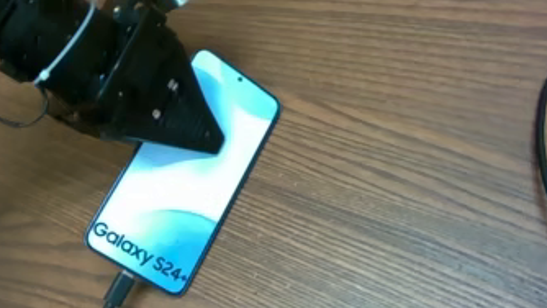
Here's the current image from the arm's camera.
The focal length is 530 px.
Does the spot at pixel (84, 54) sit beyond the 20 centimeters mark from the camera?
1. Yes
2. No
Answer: 1
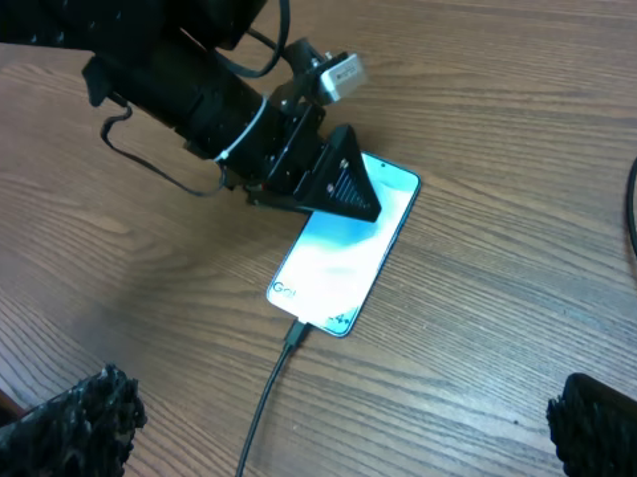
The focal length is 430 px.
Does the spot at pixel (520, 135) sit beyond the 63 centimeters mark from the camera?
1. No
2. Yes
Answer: 1
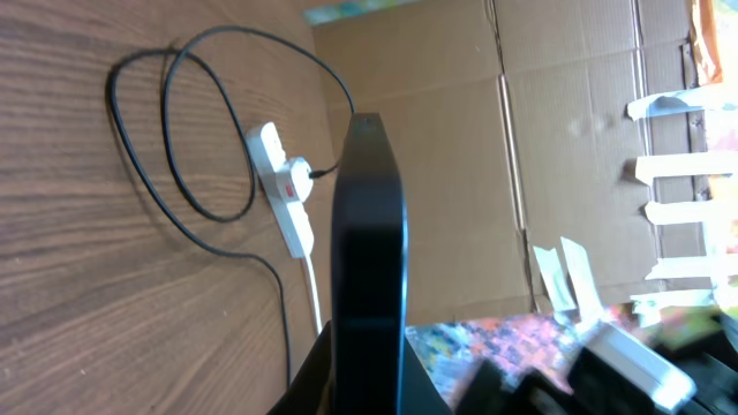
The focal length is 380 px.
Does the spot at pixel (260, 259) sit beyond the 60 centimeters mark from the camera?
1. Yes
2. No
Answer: 2
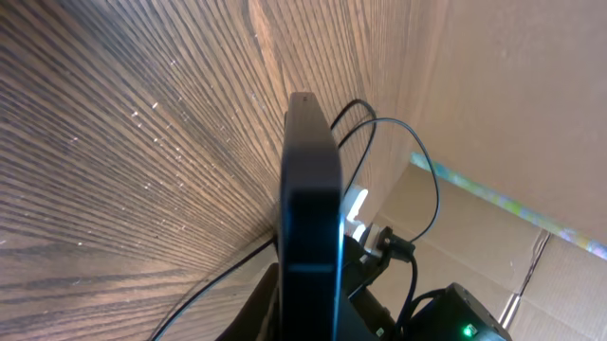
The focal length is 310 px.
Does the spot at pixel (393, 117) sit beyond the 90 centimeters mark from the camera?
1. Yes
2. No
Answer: 2
